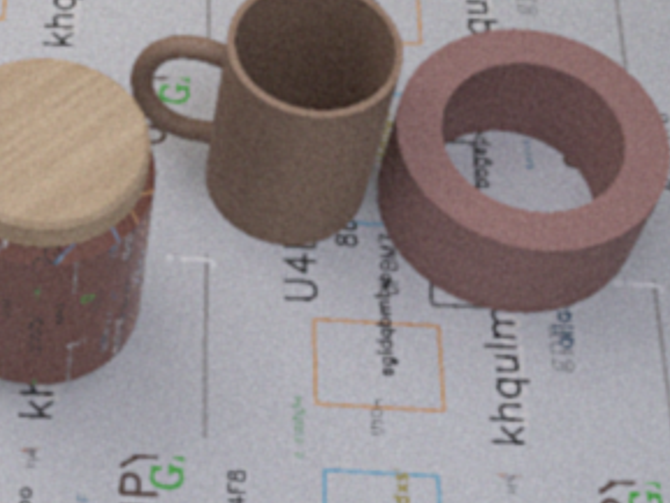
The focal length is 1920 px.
(1) Which of the spot at (x=35, y=172) or the spot at (x=638, y=195) is the shorter distance from the camera?
Solution: spot at (x=35, y=172)
(2) From where this photo was taken, how far away is the spot at (x=325, y=15)? (in inches) Number only.
Solution: 31.2
(3) In three-dimensional space, how far apart are the spot at (x=325, y=15) and the spot at (x=434, y=260)? (in inches) Number only.
Solution: 4.3
(4) How far would I have to move to get from the spot at (x=35, y=172) to the spot at (x=406, y=103) in a straight line? (in inches) Number only.
Solution: 7.4
(5) which is deeper the spot at (x=121, y=205) or the spot at (x=406, y=249)
Solution: spot at (x=406, y=249)
(6) What's the depth to the spot at (x=406, y=103)? (in inches) Number only.
Solution: 31.7
